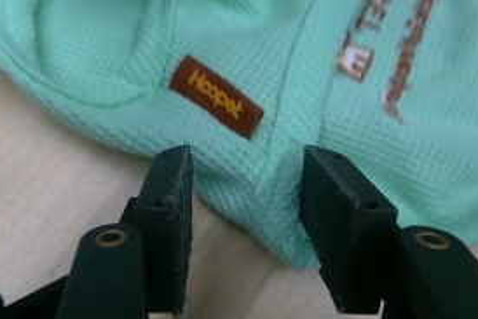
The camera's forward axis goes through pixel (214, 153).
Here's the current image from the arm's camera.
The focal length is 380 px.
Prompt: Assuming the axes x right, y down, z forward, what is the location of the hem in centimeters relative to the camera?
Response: (1.2, 1.3, 9.4)

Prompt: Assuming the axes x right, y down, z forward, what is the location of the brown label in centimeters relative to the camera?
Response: (0.1, -1.5, 10.0)

